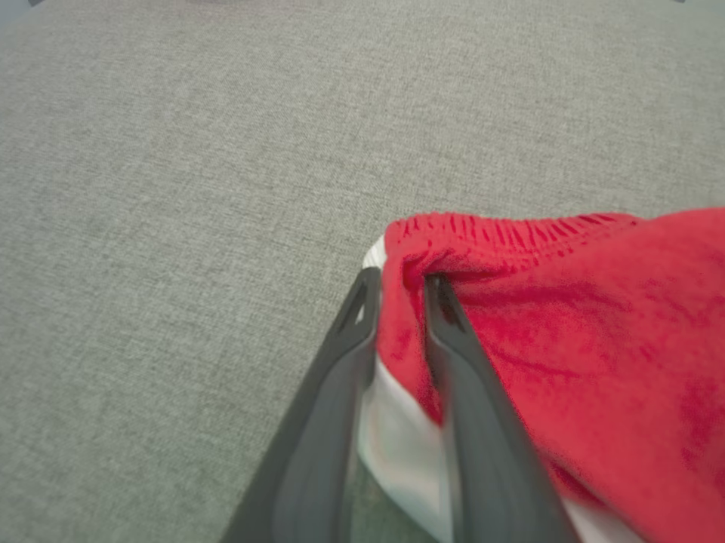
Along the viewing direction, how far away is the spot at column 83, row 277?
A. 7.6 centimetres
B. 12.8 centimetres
B
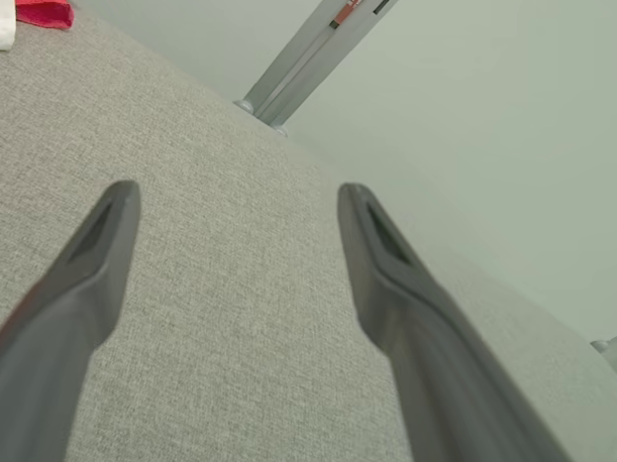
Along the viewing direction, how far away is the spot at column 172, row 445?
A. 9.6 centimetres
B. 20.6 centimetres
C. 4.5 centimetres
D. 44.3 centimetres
B
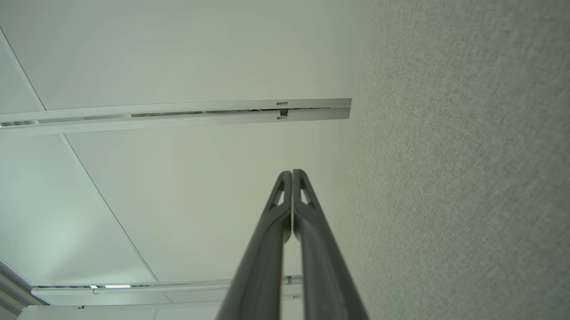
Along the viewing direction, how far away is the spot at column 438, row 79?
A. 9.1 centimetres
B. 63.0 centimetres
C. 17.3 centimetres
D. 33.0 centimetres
C
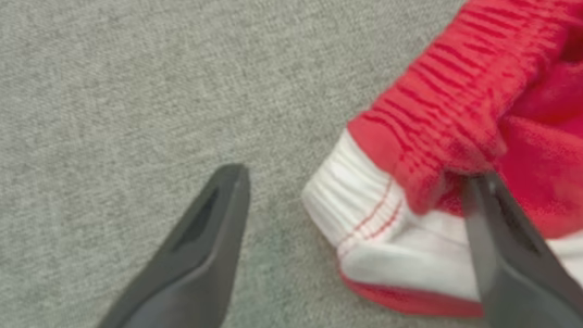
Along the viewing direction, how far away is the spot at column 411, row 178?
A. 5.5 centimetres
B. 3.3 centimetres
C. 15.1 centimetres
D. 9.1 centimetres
D
